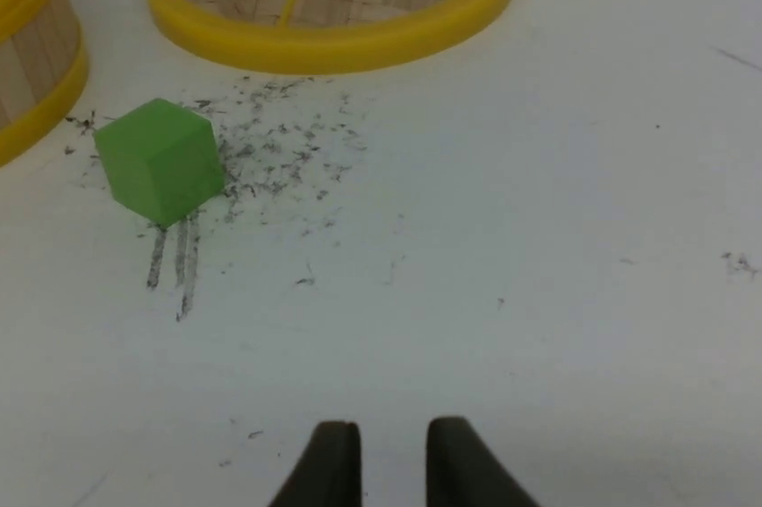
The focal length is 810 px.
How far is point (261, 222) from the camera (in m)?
0.34
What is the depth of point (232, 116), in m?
0.40
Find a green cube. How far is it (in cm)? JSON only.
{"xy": [158, 154], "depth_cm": 31.7}
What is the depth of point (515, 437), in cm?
25.1
